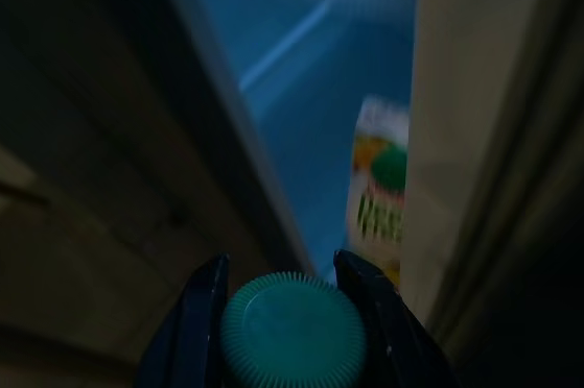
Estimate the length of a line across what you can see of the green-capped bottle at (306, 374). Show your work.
Physical span ≈ 2.6 cm
Edge pixels: (224, 374), (359, 374)
Span in the image = 359 - 224 = 135 px
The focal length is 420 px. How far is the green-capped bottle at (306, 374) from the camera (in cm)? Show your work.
Distance from the camera = focal length · physical span / span in the image = 420 · 2.6 / 135 = 8.1 cm
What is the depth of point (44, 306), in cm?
87.2
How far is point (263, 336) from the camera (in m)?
0.081
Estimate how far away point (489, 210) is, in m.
0.119
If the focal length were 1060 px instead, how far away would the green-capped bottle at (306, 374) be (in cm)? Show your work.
Distance from the camera = focal length · physical span / span in the image = 1060 · 2.6 / 135 = 20.4 cm
